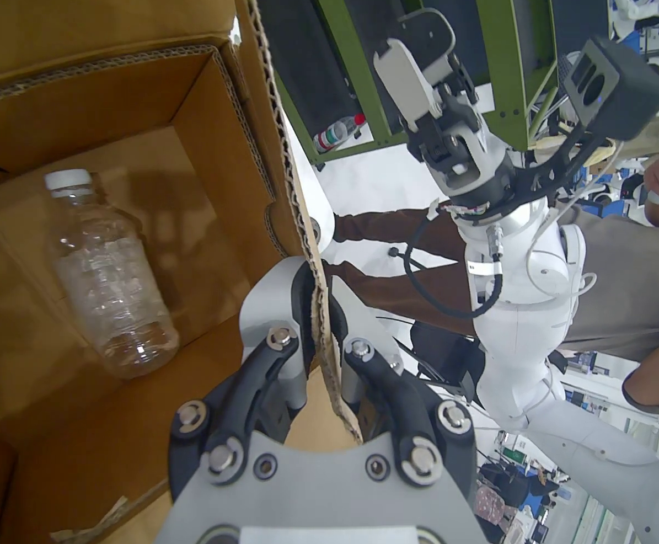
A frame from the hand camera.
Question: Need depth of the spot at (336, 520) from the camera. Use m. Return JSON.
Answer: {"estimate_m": 0.048}

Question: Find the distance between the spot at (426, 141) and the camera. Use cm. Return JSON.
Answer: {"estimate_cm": 19.8}

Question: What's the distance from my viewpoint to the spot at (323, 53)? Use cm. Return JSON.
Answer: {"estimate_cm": 97.5}

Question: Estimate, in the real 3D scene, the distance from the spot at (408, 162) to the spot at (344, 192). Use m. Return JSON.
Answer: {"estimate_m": 0.588}

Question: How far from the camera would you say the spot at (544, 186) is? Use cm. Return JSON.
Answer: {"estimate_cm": 21.0}

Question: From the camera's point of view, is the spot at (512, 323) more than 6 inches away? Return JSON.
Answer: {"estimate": true}

